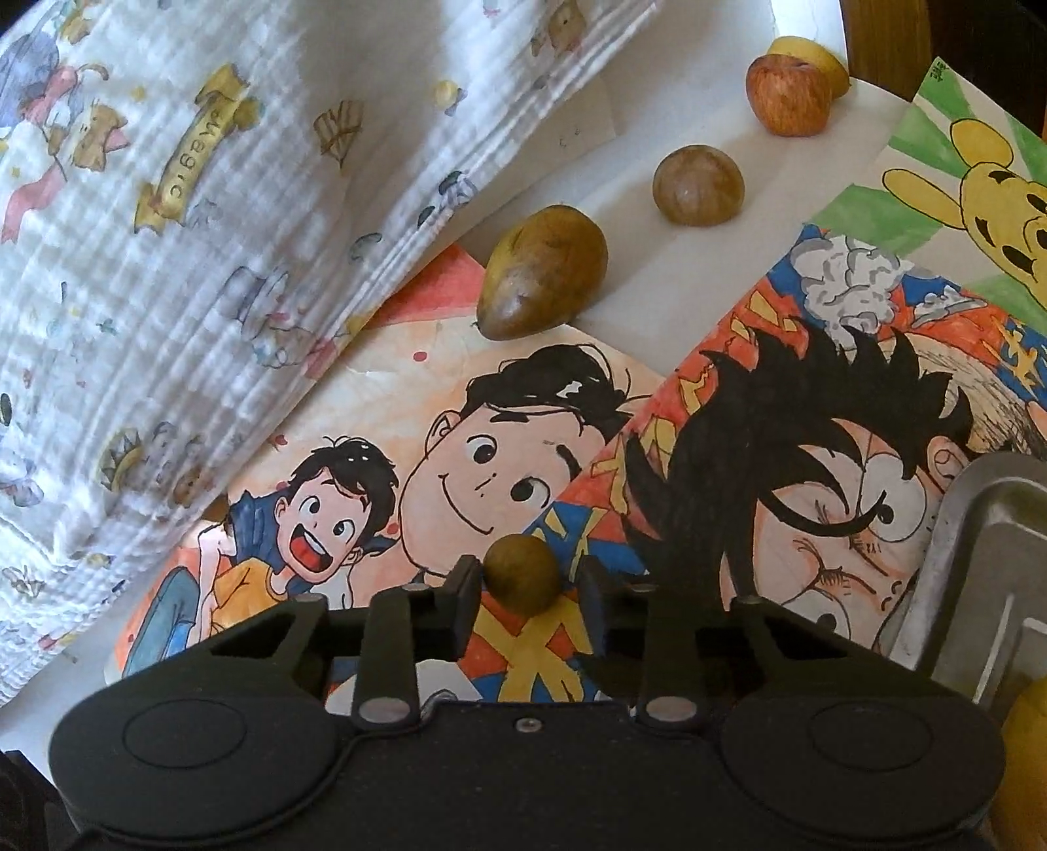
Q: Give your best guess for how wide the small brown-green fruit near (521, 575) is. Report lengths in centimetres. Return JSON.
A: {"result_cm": 2.9}
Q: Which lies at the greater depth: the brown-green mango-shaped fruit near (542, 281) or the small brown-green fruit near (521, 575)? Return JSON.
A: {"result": "brown-green mango-shaped fruit"}
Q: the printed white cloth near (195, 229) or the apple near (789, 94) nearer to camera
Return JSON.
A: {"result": "printed white cloth"}
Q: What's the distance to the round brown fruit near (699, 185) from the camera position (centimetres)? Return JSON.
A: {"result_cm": 21.3}
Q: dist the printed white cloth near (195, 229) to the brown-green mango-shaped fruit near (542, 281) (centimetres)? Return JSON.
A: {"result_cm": 14.9}
